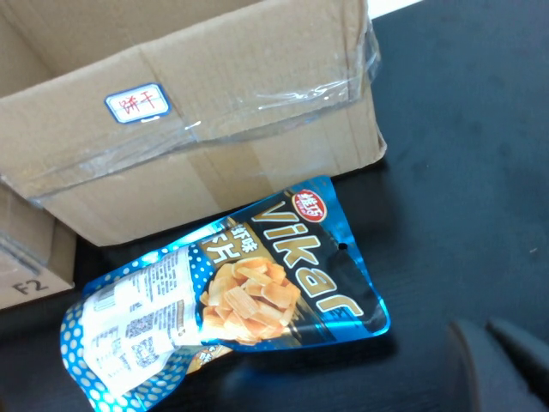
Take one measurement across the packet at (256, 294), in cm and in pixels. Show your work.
Real size ~ 22.8 cm
Opposite edges: (72, 376), (358, 250)
Apparent size = sqrt((358 - 72)**2 + (376 - 250)**2) = 313 px
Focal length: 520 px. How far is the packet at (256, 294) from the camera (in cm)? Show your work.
Depth = focal length * real size / apparent size = 520 * 22.8 / 313 = 37.9 cm
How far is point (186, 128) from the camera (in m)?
0.377
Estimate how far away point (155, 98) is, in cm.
34.8
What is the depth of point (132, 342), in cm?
36.9
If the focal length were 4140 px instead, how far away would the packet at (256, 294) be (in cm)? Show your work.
Depth = focal length * real size / apparent size = 4140 * 22.8 / 313 = 301.6 cm
